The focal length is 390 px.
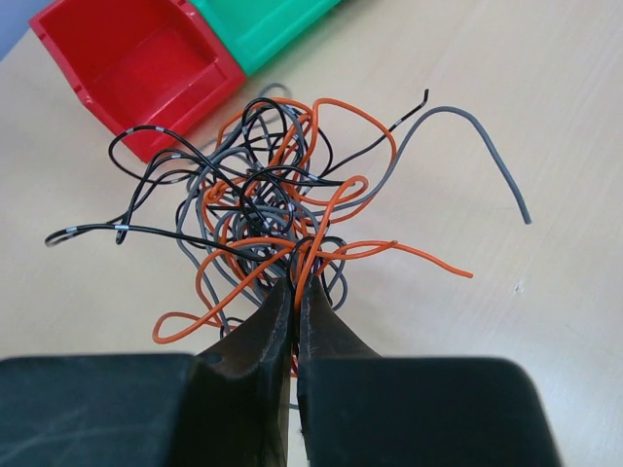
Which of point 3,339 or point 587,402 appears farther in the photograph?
point 3,339

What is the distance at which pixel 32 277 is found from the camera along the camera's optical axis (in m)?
0.36

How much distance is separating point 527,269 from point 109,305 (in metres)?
0.33

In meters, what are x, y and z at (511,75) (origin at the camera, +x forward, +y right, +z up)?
(0.317, 0.165, 0.134)

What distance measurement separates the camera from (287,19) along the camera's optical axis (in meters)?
0.34

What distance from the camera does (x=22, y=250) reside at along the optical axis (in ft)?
1.24

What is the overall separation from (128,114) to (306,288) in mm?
362

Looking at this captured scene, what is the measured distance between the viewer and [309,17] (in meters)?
0.35

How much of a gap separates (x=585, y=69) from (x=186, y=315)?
37.5 cm

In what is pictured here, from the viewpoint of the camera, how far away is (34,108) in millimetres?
444

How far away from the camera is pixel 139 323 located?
0.32 meters

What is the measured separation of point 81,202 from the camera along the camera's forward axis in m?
0.38

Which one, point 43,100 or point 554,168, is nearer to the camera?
point 554,168

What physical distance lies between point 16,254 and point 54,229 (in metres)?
0.05

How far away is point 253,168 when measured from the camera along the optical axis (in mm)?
163

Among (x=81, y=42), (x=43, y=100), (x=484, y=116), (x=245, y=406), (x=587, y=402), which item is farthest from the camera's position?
(x=43, y=100)

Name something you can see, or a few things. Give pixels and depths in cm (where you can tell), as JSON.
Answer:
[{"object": "cables", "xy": [263, 214]}, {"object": "red bin", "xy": [146, 68], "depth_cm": 41.8}]

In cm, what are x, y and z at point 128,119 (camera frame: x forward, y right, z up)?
(39.4, -19.0, 12.1)
